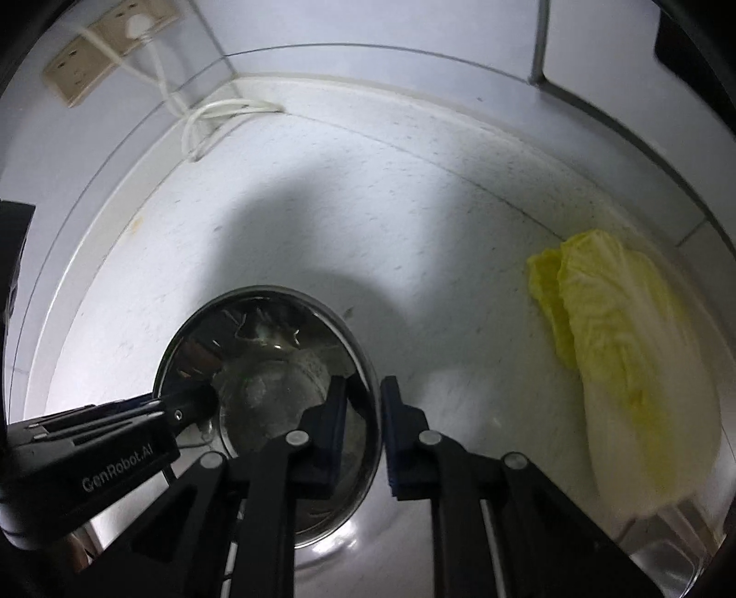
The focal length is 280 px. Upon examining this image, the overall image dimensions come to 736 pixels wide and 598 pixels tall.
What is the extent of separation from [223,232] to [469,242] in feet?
0.669

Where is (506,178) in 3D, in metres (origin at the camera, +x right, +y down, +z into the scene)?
(0.099, -0.091, 0.171)

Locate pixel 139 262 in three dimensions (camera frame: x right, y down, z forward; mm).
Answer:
(-261, -51, 251)

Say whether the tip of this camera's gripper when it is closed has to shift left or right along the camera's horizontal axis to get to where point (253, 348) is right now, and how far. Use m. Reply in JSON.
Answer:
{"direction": "left", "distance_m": 0.064}

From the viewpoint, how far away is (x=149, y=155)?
10.37 inches

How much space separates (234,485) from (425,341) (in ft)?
0.426

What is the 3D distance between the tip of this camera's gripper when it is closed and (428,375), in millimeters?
46

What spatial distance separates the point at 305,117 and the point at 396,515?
37.3cm

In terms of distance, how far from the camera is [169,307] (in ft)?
0.709

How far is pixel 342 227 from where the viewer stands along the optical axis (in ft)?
0.668

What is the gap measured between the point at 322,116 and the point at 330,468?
306mm

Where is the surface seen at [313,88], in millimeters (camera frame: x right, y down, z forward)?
(-52, -218, 220)

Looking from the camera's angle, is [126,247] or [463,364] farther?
[126,247]

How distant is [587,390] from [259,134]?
384 millimetres

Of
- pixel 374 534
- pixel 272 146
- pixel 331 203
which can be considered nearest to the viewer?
pixel 374 534

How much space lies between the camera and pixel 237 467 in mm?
66

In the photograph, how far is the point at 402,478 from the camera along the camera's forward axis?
66 millimetres

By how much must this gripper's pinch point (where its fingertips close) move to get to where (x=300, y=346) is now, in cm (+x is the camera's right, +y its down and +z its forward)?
(-3.6, -1.6, 1.8)

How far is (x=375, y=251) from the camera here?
0.192 m

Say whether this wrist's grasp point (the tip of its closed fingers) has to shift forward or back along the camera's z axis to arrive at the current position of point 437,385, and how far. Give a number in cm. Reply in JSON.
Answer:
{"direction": "forward", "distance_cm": 2.7}

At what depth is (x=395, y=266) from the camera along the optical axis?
0.185 m

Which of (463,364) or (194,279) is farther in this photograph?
(194,279)

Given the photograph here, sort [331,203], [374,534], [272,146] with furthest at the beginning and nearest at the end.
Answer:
[272,146] → [331,203] → [374,534]

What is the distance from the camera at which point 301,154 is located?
24.4cm

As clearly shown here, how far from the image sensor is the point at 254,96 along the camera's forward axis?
0.947 feet

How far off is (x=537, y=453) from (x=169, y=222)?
15.35 inches

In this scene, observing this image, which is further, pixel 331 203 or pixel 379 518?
pixel 331 203
